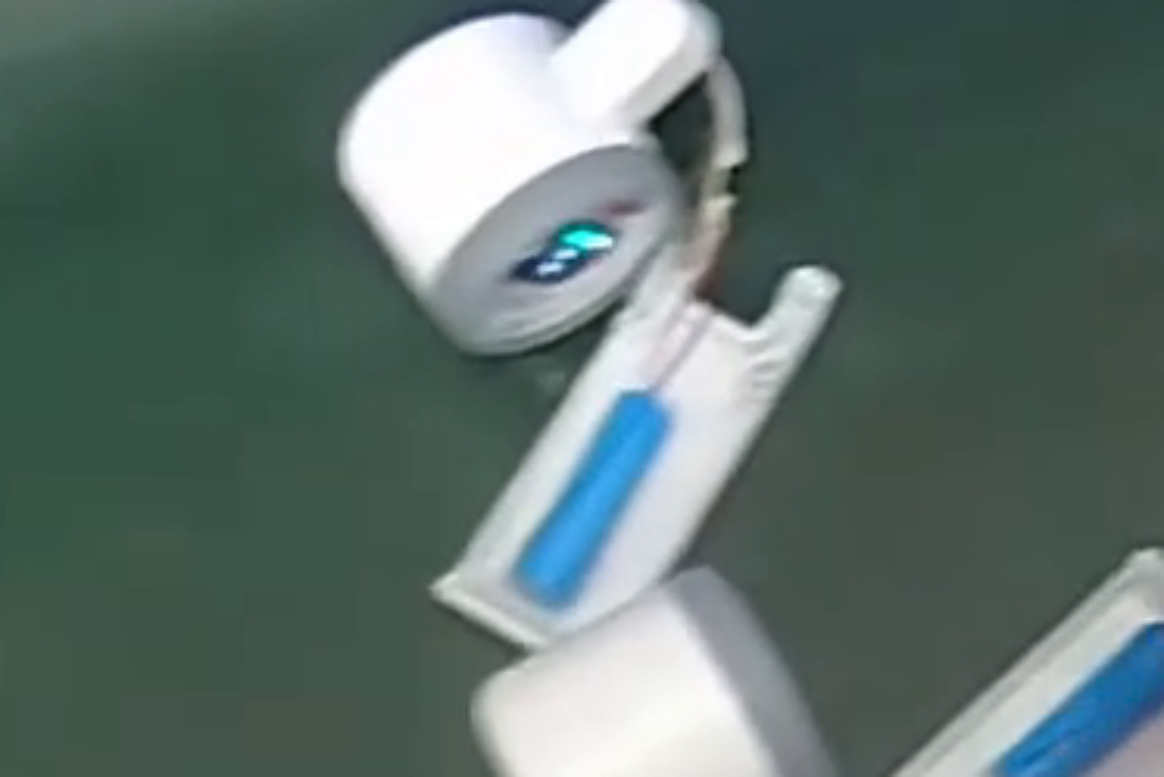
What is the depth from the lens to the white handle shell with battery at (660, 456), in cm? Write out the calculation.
Edge pixels: (793, 268), (535, 649)
Actual span parallel to the image plane ≈ 10.4 cm
Span in the image = √((793 − 535)² + (649 − 268)²) = 460 px
Focal length ≈ 2060 px
Distance = focal length × actual span ÷ span in the image = 2060 × 10.4 ÷ 460 = 46.6 cm
